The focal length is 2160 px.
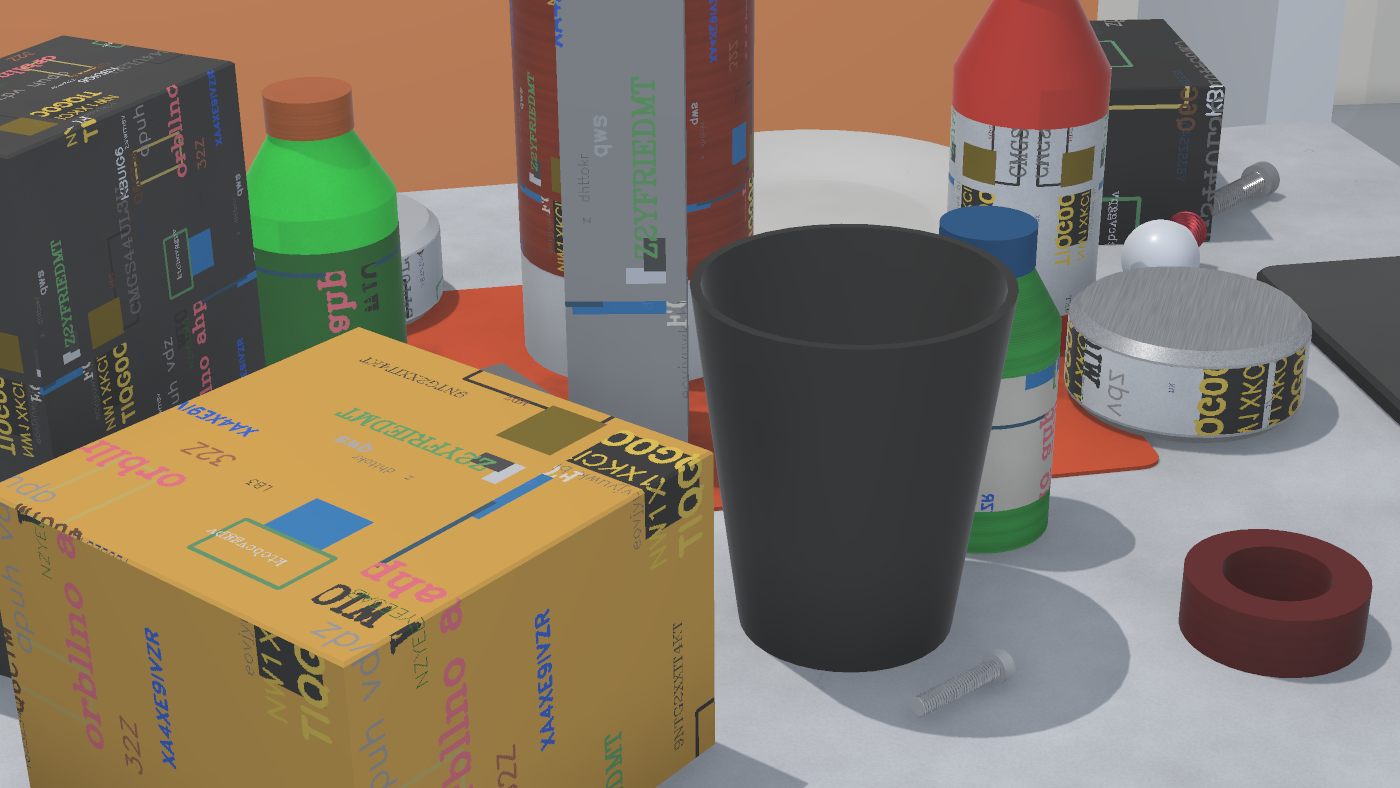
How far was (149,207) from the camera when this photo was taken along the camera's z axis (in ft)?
1.944

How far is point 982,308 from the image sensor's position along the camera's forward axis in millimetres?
625

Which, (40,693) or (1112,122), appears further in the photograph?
(1112,122)

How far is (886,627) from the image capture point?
616mm

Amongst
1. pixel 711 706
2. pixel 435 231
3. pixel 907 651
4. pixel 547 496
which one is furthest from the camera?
pixel 435 231

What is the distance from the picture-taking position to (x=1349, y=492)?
0.720m

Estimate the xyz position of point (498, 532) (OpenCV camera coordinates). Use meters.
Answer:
(-0.048, 0.033, 0.513)

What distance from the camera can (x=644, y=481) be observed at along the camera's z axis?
536mm

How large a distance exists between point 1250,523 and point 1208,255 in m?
0.236

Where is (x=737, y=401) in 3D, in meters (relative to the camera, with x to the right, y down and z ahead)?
(0.010, 0.002, 0.591)

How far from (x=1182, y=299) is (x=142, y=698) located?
1.360 feet

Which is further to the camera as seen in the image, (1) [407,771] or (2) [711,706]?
(2) [711,706]

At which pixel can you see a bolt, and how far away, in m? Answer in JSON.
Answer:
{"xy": [1247, 186], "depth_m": 0.958}

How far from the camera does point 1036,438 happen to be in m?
0.671

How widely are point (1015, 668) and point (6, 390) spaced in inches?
11.47

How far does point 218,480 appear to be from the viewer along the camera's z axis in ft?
1.766

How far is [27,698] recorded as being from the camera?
0.557m

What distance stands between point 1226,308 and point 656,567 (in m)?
0.308

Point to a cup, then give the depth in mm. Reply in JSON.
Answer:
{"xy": [850, 431], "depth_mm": 578}
